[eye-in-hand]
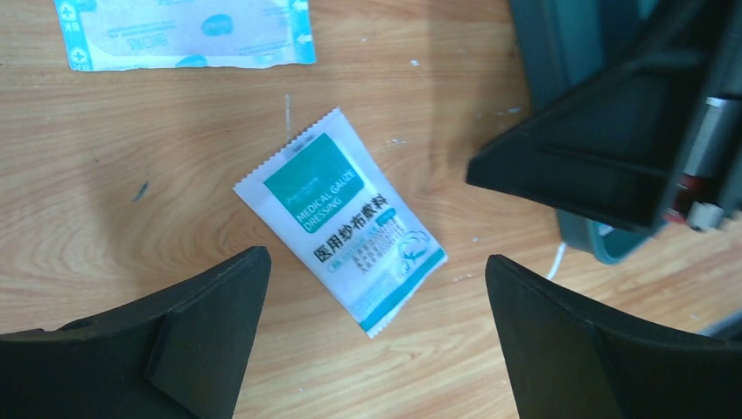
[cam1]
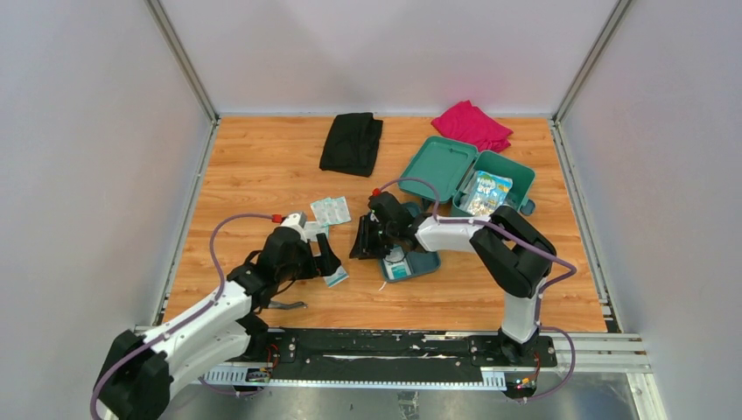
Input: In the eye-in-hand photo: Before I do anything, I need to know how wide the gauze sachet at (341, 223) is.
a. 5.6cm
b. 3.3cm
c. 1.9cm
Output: a
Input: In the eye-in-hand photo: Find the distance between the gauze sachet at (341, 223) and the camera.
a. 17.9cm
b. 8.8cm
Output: a
